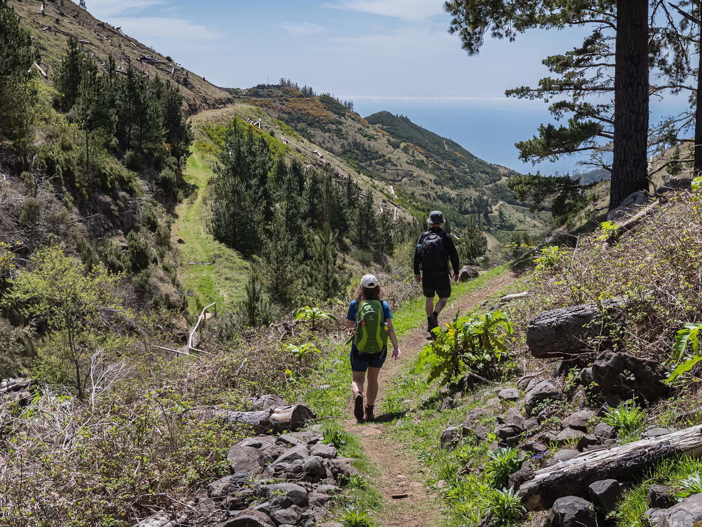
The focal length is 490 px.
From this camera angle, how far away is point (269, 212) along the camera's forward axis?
4997 centimetres

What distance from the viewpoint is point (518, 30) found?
12.5 m

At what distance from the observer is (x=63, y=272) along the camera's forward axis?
68.8ft

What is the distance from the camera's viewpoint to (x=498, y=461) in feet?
12.5

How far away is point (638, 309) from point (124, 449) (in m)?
5.01

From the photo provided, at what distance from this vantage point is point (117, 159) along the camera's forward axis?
4235 cm

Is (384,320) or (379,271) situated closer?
(384,320)

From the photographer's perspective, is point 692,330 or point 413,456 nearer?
point 692,330

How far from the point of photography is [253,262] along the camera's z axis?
40859mm

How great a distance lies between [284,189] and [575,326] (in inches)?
1932

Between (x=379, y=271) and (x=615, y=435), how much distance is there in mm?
47409

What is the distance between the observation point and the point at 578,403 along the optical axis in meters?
4.40

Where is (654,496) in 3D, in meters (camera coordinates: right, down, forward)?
(1.68, 1.29, 2.88)

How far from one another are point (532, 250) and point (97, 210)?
30388 millimetres

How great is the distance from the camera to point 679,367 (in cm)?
260

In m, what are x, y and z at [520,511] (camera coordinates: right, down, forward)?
(1.13, 1.66, 3.41)

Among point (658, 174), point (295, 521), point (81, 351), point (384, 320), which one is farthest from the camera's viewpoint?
point (81, 351)

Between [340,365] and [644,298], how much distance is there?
5.40 meters

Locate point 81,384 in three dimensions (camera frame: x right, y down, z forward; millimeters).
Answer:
(-10532, 4736, 18423)

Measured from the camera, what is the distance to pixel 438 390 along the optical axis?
650cm

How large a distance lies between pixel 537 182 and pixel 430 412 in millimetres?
12331

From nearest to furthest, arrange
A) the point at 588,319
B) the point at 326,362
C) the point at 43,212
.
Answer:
the point at 588,319, the point at 326,362, the point at 43,212

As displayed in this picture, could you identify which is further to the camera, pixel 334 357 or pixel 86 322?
pixel 86 322
